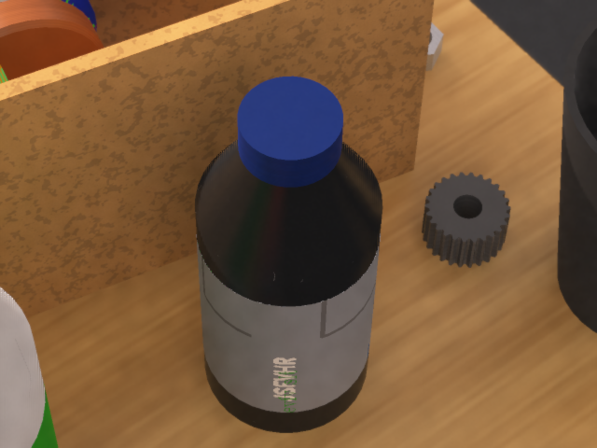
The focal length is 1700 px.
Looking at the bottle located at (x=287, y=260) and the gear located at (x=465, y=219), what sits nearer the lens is the bottle.
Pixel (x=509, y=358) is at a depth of 0.596 m.
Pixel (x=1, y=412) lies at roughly 0.421 m from the camera.
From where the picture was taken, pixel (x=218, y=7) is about 0.682 m away.
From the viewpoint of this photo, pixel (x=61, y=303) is 0.605 m away.
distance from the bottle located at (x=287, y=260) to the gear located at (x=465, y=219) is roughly 0.130 m
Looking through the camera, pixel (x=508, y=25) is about 1.804 m away.
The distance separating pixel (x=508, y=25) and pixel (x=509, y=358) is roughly 1.244 m.
